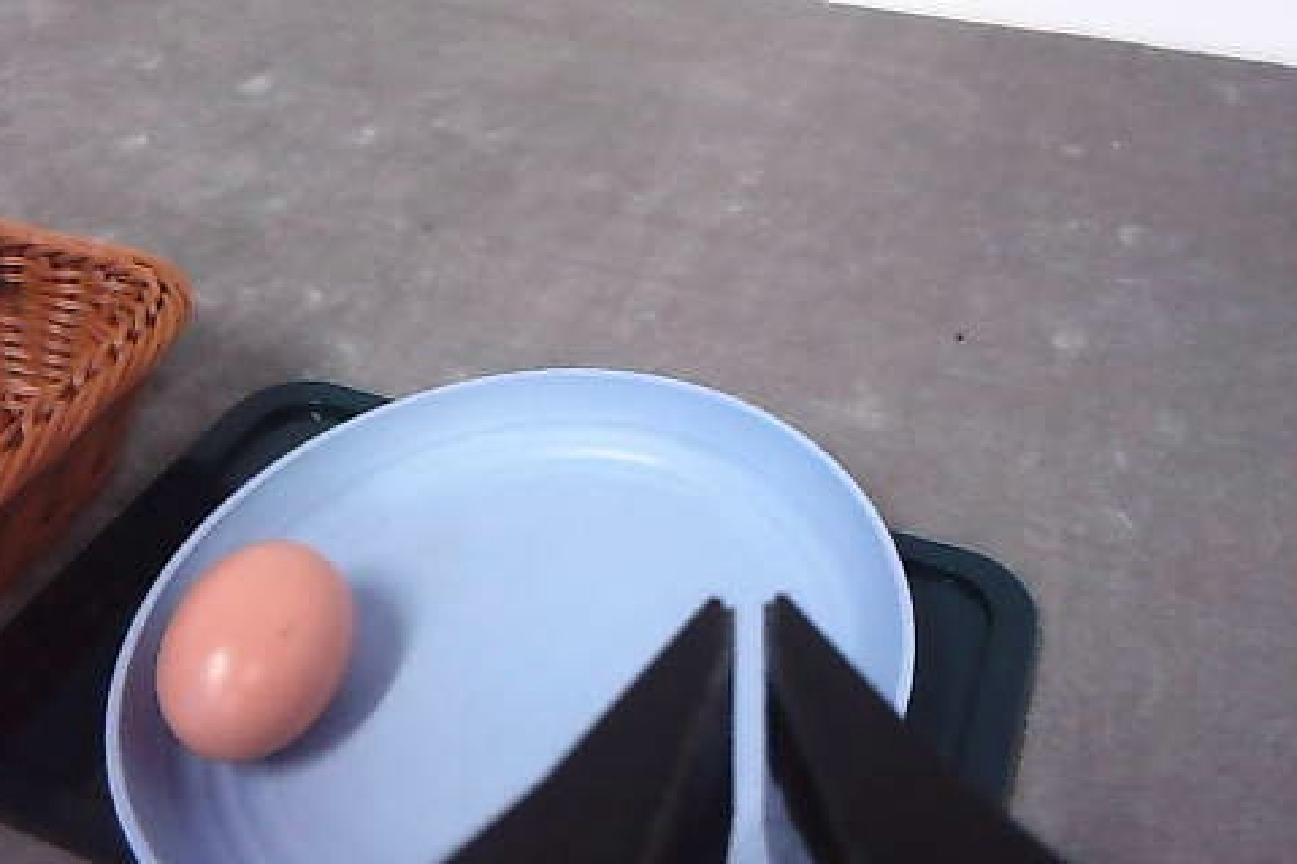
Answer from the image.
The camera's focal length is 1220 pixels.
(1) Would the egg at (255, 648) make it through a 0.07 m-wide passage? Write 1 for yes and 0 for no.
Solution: 1
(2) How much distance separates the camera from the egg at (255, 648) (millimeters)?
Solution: Approx. 289 mm
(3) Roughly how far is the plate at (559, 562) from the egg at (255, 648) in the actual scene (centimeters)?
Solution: Approx. 9.3 cm
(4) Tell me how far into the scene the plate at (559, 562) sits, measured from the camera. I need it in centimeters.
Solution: Approx. 35.9 cm
